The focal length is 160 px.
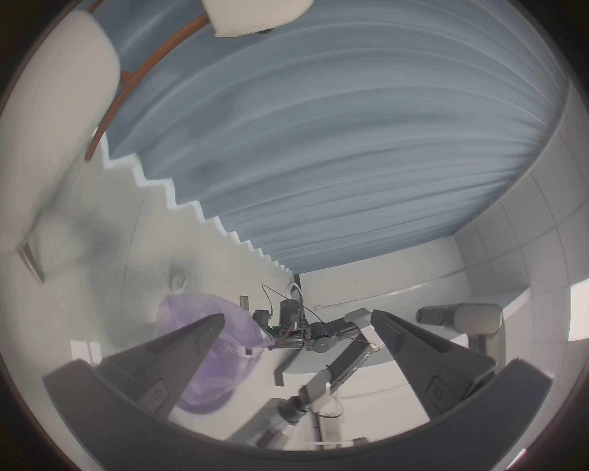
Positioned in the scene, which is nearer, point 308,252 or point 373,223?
point 373,223

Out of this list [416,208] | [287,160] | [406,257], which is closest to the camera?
[287,160]

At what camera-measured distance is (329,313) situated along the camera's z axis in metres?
2.21

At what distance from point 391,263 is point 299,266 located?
1351 mm

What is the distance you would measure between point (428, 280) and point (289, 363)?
7.171 feet

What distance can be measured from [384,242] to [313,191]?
1.27 metres

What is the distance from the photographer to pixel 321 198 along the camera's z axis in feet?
2.85

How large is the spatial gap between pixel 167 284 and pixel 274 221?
693mm

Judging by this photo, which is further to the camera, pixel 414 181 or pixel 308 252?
pixel 308 252

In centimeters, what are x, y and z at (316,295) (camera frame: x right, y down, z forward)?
(32.7, 89.7, 230.8)

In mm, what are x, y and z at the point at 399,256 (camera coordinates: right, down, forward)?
(1551, 297, 2080)

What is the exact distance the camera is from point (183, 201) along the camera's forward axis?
65.2 cm

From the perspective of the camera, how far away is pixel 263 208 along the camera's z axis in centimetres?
90.0

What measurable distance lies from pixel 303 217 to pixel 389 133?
666mm

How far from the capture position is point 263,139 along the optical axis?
1.795ft

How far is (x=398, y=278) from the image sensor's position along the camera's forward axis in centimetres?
202.2

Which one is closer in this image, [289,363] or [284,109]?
[284,109]

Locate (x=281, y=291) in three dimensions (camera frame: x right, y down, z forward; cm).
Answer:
(-15.1, 66.4, 183.4)

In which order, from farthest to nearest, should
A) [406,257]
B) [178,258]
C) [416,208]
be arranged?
[406,257], [416,208], [178,258]

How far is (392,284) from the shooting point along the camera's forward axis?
2.03m

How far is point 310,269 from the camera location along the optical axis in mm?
2285

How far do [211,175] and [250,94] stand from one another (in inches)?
14.40

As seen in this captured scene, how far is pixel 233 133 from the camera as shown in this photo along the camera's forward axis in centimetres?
45.6
